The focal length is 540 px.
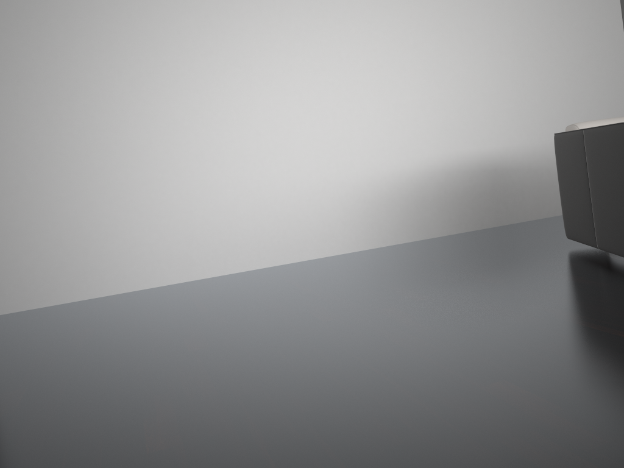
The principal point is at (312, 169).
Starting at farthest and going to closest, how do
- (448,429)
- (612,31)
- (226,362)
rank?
1. (612,31)
2. (226,362)
3. (448,429)

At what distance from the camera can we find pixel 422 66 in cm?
409

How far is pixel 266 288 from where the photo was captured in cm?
293

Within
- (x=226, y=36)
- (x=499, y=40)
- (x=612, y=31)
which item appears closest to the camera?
(x=226, y=36)

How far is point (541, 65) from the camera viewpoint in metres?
4.48

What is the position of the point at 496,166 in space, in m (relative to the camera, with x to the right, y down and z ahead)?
(1.47, -0.02, 4.27)

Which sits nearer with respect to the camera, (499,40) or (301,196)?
(301,196)

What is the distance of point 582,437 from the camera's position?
1099 millimetres

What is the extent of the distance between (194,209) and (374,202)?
1.29 metres

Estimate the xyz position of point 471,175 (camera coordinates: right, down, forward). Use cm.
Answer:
(125, 4, 419)

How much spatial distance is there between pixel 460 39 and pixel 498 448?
359 centimetres

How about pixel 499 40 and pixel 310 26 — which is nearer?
pixel 310 26

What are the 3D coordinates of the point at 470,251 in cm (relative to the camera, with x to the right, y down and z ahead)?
(98, 51, 332)

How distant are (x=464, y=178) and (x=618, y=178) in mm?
1790

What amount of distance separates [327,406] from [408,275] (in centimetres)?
154

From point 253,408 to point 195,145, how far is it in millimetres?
2286

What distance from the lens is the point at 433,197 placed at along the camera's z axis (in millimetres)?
4067

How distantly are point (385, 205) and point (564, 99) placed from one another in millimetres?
1919

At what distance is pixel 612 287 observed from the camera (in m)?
2.16

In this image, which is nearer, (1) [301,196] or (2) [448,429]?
(2) [448,429]

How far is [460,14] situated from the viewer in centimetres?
423

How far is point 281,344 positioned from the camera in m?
1.93

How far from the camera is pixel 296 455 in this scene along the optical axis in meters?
1.16
